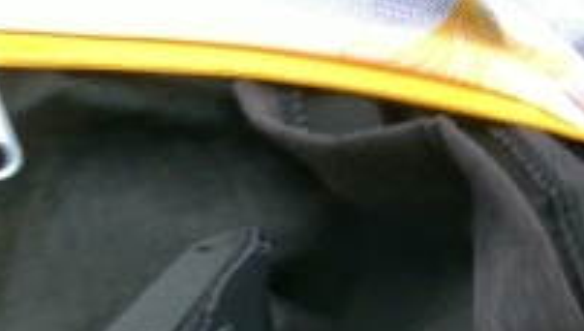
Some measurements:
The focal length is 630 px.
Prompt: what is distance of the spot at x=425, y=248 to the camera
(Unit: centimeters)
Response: 9.8 cm

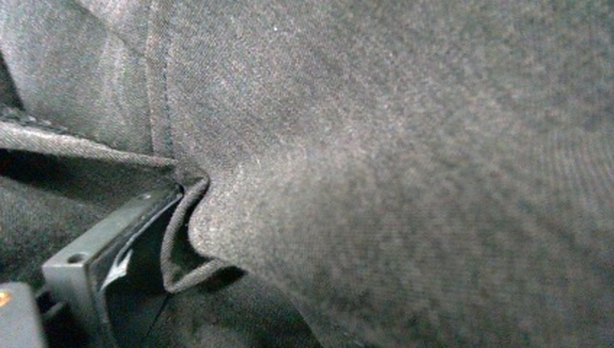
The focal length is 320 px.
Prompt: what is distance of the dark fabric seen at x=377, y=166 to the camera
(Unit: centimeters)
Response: 8.8 cm

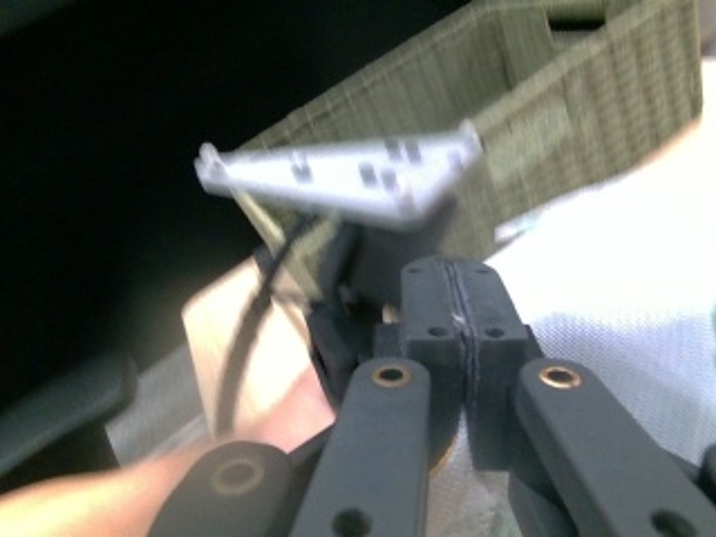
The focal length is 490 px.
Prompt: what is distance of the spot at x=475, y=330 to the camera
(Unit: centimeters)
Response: 8.0 cm

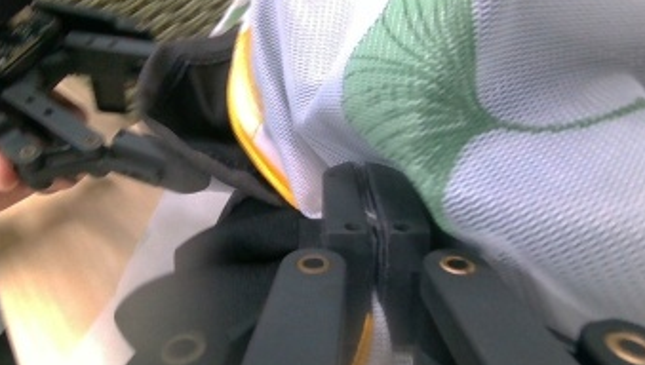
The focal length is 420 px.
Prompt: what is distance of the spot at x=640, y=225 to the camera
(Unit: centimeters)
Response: 6.3 cm

